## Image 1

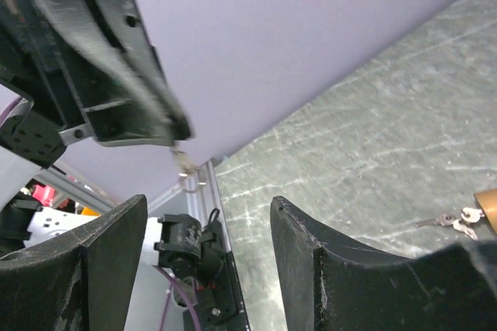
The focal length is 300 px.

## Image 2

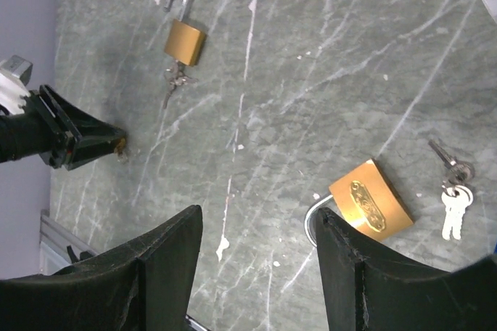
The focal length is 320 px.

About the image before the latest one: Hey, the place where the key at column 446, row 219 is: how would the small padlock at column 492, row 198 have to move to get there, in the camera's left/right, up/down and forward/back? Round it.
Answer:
Left 0.03 m / down 0.03 m / forward 0.03 m.
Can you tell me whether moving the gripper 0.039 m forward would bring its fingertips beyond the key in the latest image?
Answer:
No.
